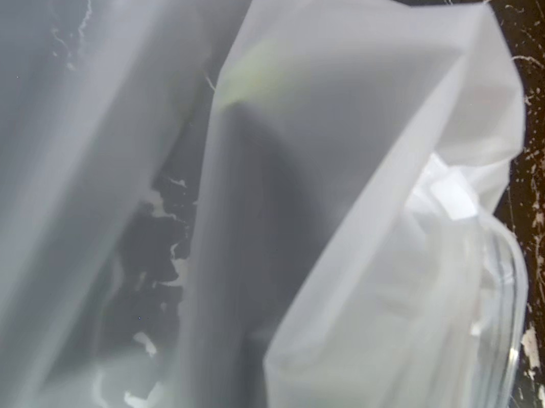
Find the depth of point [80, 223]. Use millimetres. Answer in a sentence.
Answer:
Point [80, 223] has a depth from the camera of 141 mm.
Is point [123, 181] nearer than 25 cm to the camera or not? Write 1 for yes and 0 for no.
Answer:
1
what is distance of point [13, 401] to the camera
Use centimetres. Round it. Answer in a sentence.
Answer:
Point [13, 401] appears at a camera distance of 13 cm.
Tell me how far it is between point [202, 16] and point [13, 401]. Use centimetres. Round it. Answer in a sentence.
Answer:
Going straight from point [202, 16] to point [13, 401] covers 16 cm.
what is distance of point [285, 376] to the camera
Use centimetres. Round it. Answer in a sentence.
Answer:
The range from the camera to point [285, 376] is 12 cm.
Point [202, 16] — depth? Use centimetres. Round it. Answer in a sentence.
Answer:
Looking through the camera, point [202, 16] is about 16 cm away.
